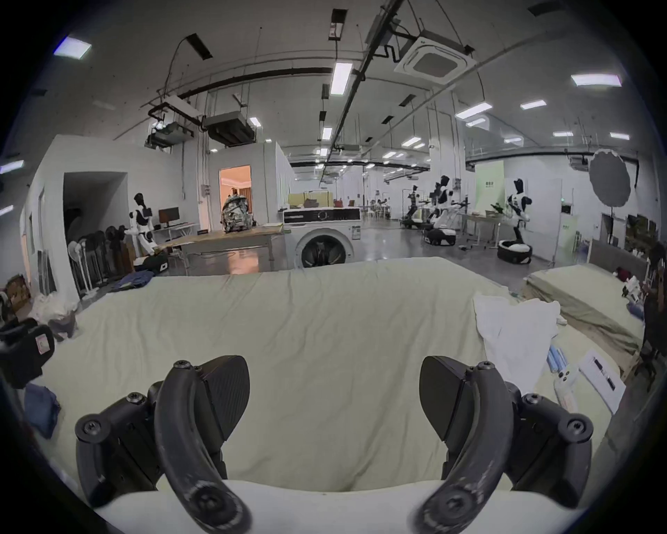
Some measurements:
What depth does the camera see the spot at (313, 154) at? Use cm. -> About 703.3 cm.
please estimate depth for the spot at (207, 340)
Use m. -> Close to 0.430 m.
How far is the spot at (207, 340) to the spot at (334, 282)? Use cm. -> roughly 49.7 cm
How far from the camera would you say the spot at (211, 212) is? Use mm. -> Its depth is about 5540 mm.
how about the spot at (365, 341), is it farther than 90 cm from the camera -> nope
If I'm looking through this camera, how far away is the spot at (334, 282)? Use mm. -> The spot at (334, 282) sits about 773 mm away.
